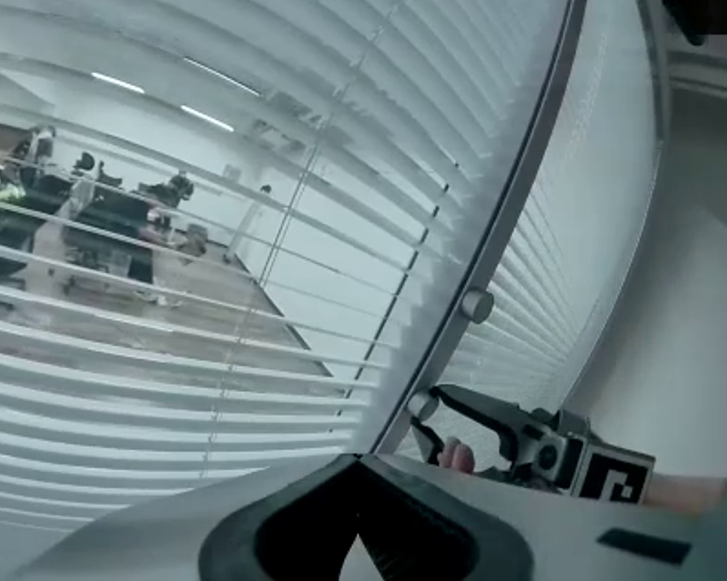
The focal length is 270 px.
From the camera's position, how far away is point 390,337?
27.8cm

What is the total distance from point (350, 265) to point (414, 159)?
10.5cm

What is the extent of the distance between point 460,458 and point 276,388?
0.166m

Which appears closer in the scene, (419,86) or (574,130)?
(419,86)

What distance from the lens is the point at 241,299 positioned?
0.619 ft

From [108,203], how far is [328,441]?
0.292 metres

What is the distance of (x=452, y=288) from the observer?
0.901 ft

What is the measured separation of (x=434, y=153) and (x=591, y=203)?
20.08 inches

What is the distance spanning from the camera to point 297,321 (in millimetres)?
219

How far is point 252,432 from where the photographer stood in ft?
0.729

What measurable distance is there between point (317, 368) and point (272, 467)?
12.0 cm

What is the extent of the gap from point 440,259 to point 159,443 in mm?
306

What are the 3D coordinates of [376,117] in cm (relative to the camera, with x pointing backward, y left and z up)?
(-19.6, -1.0, 13.3)

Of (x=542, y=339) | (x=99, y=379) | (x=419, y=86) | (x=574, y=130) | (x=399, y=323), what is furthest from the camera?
(x=542, y=339)

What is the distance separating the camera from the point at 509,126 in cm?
26.2

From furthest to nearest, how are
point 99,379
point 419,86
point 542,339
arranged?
point 542,339
point 419,86
point 99,379

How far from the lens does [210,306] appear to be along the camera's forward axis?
0.177m

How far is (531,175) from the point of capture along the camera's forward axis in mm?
276

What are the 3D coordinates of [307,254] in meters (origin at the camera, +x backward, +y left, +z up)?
(-0.206, 0.043, 0.028)

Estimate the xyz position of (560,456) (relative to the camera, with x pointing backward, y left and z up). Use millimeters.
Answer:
(-167, -157, -126)

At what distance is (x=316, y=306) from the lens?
22.4 centimetres

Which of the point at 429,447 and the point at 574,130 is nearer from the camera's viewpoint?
the point at 429,447

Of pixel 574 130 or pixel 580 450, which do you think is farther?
pixel 574 130
